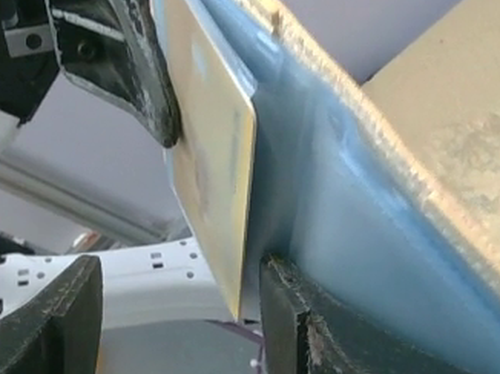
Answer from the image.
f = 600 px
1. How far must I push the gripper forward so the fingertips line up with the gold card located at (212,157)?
0.7 in
